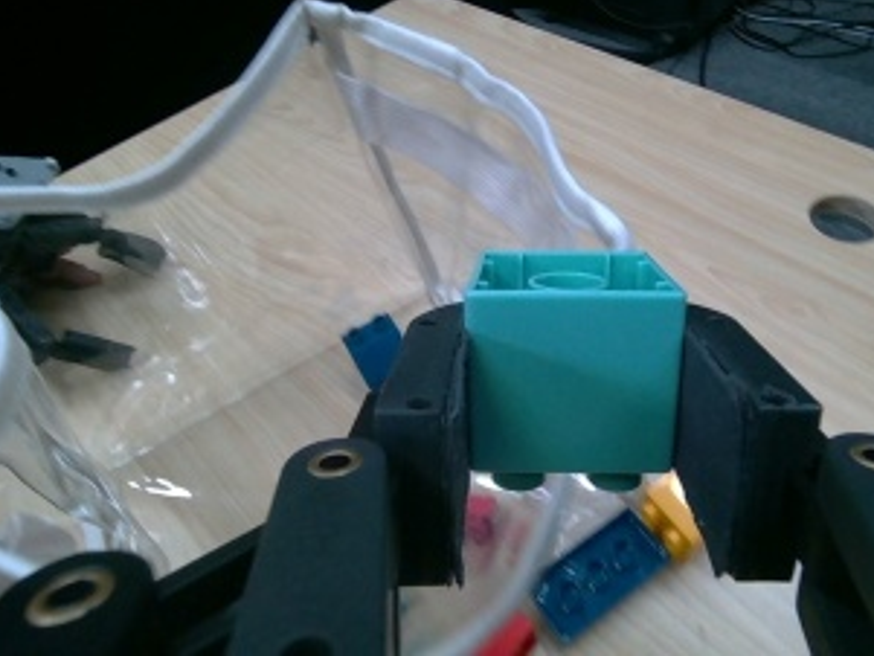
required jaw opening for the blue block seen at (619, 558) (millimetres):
32
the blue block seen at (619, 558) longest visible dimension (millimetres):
62
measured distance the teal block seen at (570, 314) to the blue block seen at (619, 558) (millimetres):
241
